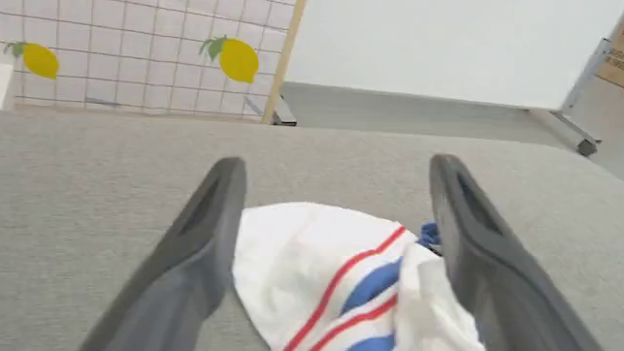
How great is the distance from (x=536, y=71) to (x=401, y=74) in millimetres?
462

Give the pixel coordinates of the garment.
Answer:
[370,320]

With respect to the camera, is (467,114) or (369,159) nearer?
(369,159)

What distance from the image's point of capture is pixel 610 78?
7.725ft

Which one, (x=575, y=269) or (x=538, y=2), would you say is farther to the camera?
(x=538, y=2)

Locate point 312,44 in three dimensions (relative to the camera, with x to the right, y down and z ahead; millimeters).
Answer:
(1, -298, 1062)

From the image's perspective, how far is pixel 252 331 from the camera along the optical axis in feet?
0.814

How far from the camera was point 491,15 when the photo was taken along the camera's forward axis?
1182 mm

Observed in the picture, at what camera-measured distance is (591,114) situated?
1.868 meters

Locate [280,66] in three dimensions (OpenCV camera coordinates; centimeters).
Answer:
(-5.8, -20.4, 87.7)

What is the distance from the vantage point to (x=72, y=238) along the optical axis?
0.853ft

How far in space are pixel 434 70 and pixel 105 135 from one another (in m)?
1.035

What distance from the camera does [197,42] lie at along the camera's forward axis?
795 mm

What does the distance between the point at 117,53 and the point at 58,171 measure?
528 mm

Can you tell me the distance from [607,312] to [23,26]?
793 mm

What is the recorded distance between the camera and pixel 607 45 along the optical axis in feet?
4.573

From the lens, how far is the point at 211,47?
0.809 meters

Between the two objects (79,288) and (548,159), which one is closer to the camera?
(79,288)
